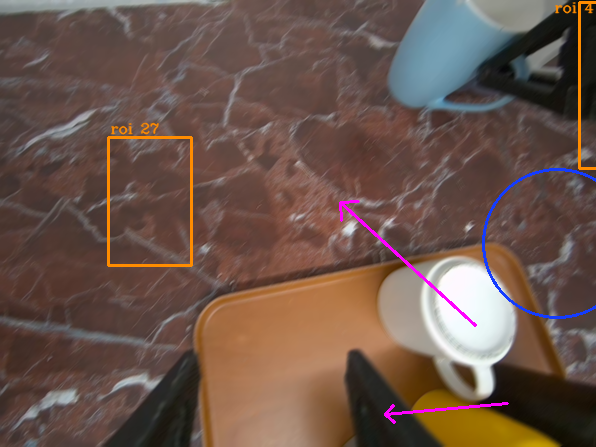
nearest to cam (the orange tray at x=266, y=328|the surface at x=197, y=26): The orange tray at x=266, y=328
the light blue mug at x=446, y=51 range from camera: 229 millimeters
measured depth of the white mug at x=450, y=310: 219 millimeters
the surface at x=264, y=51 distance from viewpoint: 366 millimeters
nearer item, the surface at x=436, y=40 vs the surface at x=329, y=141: The surface at x=436, y=40
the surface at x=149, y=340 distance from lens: 241 millimeters
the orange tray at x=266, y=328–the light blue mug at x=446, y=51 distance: 293 millimeters
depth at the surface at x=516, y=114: 416 millimeters
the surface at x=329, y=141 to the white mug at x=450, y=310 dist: 226 millimeters
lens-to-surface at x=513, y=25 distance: 235 millimeters
